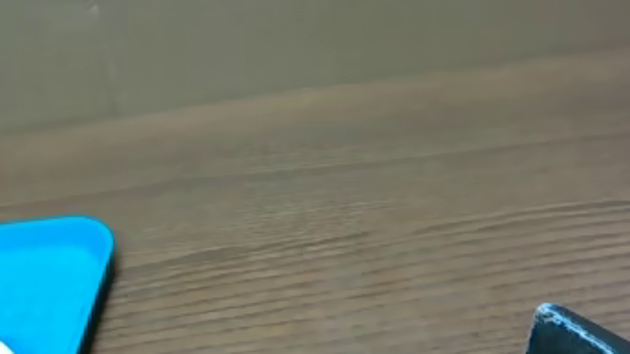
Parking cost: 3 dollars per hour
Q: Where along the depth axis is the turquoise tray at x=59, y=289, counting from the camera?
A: ~38.8 centimeters
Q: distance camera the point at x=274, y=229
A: ~42.7 centimeters
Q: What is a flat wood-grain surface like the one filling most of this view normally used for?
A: Putting things on
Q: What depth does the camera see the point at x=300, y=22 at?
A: ~59.5 centimeters
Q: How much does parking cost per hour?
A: 3 dollars
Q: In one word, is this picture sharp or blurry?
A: Blurry
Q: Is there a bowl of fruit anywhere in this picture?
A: No, there is no bowl of fruit in view.
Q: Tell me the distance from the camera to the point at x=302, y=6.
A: ~58.7 centimeters
